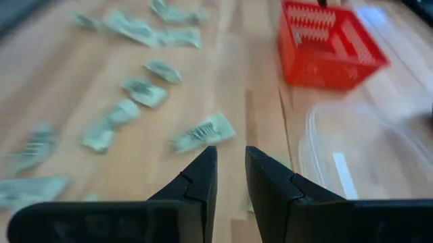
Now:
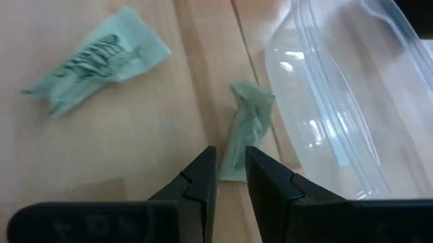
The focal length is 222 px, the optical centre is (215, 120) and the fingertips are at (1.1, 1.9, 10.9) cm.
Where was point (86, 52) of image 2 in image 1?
[197, 128]
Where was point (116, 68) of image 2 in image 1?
[207, 137]
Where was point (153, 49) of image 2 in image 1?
[227, 131]
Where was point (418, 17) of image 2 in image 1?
out of view
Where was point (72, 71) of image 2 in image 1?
[189, 135]
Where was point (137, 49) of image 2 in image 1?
[219, 131]
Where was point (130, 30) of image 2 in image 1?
[218, 122]
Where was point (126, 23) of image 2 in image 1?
[218, 119]
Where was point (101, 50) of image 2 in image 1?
[203, 129]
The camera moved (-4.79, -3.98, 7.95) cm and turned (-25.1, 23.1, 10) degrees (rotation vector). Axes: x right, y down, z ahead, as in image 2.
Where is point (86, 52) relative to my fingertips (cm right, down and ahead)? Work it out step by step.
Match in image 1: (197, 128)
Lens distortion: small
Corrected for the turn = (197, 128) rotated by (25.1, -23.1, -10) degrees = (83, 32)
Shift in y = 32 - 52 = -20 px
Pixels from centre = 32 - 120 = -88 px
Depth = (focal length × move down - pixels from centre × move ahead) / shift = (222 × (-3.98) - (-88) × 7.95) / (-20) = (-883.56 - (-699.6)) / (-20) = -183.96 / (-20) = 9.2 cm
Right of the camera = (x - centre x) × depth / focal length = (86 - 215) × 9.2 / 222 = -5.3 cm
Down from the camera = (y - centre y) × depth / focal length = (52 - 120) × 9.2 / 222 = -2.8 cm
From the fingertips = (right, down, depth) - fingertips = (-5.3, -2.8, 9.2) - (1.1, 1.9, 10.9) = (-6.4, -4.7, -1.7) cm
Between the fingers? no
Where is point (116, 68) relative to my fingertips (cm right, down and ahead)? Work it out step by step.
Match in image 1: (207, 137)
Lens distortion: small
Corrected for the turn = (207, 137) rotated by (25.1, -23.1, -10) degrees = (100, 42)
Shift in y = 42 - 68 = -26 px
Pixels from centre = 42 - 120 = -78 px
Depth = (focal length × move down - pixels from centre × move ahead) / shift = (222 × (-3.98) - (-78) × 7.95) / (-26) = (-883.56 - (-620.1)) / (-26) = -263.46 / (-26) = 10.1 cm
Right of the camera = (x - centre x) × depth / focal length = (116 - 215) × 10.1 / 222 = -4.5 cm
Down from the camera = (y - centre y) × depth / focal length = (68 - 120) × 10.1 / 222 = -2.4 cm
From the fingertips = (right, down, depth) - fingertips = (-4.5, -2.4, 10.1) - (1.1, 1.9, 10.9) = (-5.6, -4.3, -0.8) cm
Between the fingers? no
